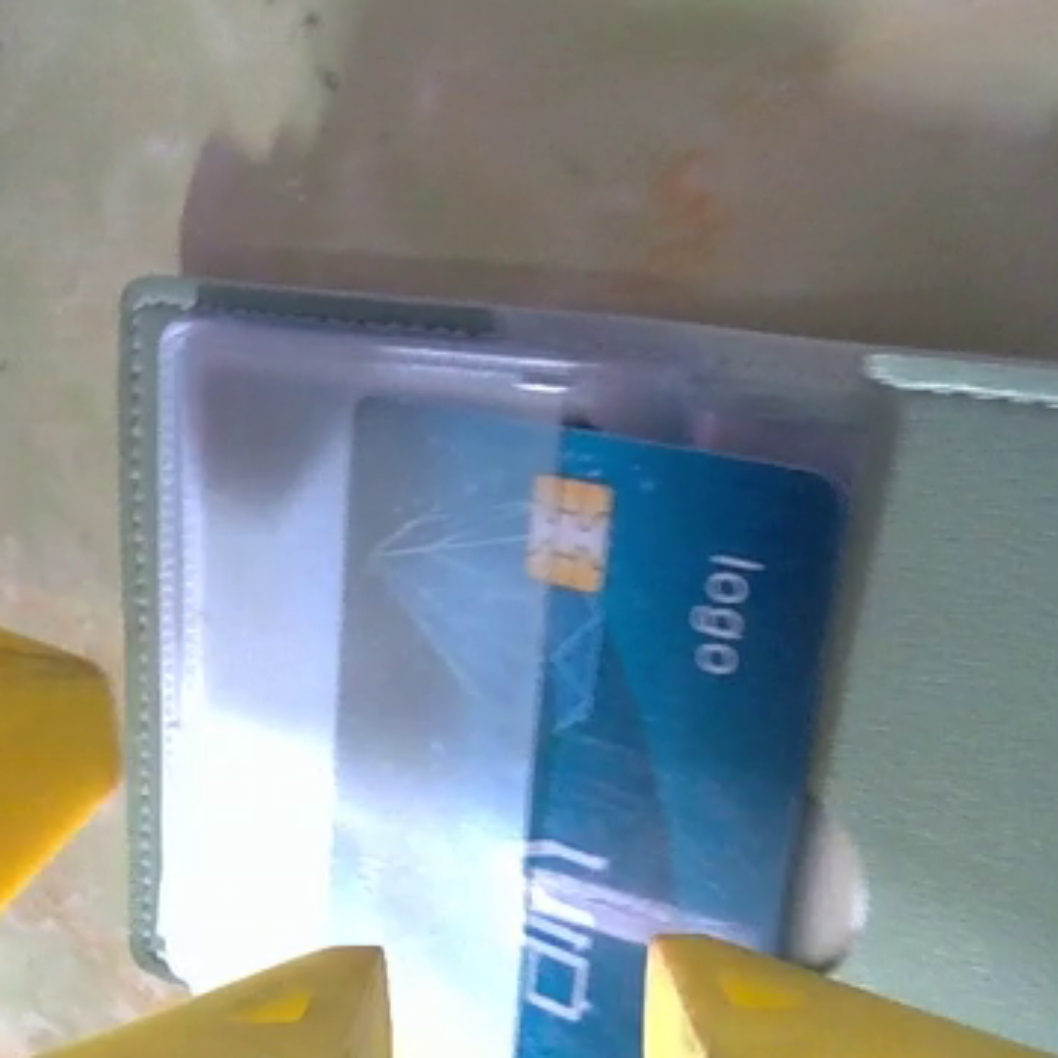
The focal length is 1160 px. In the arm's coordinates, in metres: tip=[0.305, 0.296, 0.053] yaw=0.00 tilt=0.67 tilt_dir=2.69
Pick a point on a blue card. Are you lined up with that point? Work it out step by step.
Blue card: pixel (695, 725)
Spot straight below the gripper: (678, 869)
Error right in the image: about 0.002 m
Error up in the image: about 0.015 m
Image right, in the arm's axes = (cos(yaw), sin(yaw)) = (cos(0.00), sin(0.00)) = (1.000, 0.000)
Image up, in the arm's axes = (-sin(yaw), cos(yaw)) = (0.000, 1.000)
Move = error right * image right + error up * image up = 0.002 * (1.000, 0.000) + 0.015 * (0.000, 1.000) = (0.002, 0.015) m
Target = tip + move = (0.305, 0.296) + (0.002, 0.015) = (0.307, 0.311) m
Length of the move = sqrt(0.002^2 + 0.015^2) = 0.015 m
Lined up (within 0.02 m)? 0.015 < 0.02, so yes
